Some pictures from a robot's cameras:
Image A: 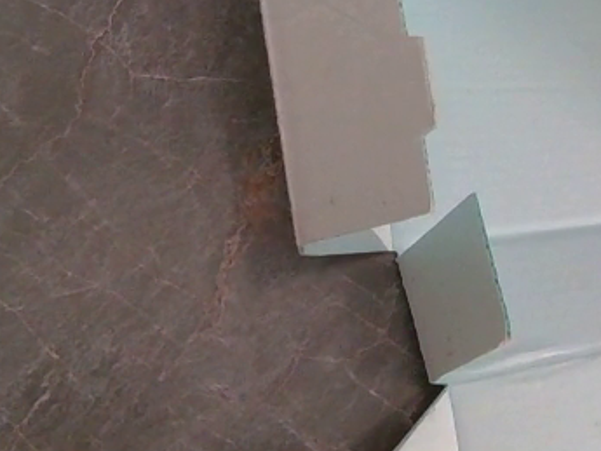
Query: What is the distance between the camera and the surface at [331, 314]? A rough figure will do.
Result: 184 millimeters or so.
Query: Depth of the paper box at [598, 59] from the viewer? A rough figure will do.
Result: 231 millimeters or so.
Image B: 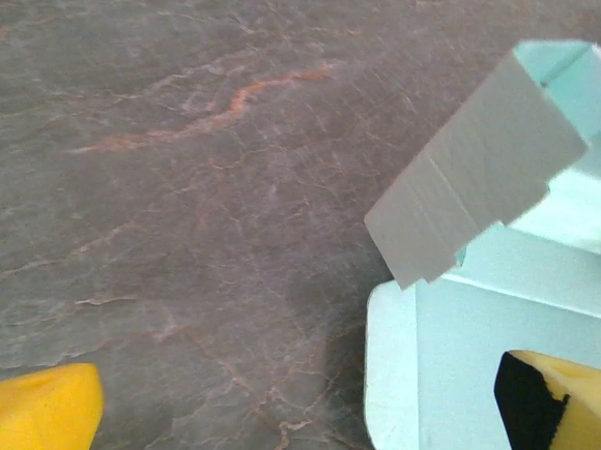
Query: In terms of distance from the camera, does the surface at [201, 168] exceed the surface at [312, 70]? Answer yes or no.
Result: No.
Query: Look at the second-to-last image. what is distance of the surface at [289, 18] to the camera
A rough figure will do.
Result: Looks like 156 millimeters.
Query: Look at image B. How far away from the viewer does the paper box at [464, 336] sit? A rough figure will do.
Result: 217 millimeters or so.
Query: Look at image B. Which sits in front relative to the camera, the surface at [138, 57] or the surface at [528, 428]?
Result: The surface at [528, 428].
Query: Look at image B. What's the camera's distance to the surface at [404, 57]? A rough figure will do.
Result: The depth is 319 millimeters.
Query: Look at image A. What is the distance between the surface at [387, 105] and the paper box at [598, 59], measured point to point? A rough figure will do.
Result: About 127 millimeters, straight-line.
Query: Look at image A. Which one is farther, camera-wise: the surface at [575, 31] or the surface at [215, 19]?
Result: The more distant is the surface at [575, 31].
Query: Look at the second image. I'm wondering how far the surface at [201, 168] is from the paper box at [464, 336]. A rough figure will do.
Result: The distance is about 167 millimeters.
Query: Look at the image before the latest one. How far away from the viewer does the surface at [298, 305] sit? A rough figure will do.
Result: Somewhere near 182 millimeters.
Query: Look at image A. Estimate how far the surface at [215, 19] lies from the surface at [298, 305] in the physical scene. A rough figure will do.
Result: approx 82 millimeters
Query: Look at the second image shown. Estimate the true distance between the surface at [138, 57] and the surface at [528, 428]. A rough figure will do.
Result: Approximately 256 millimeters.
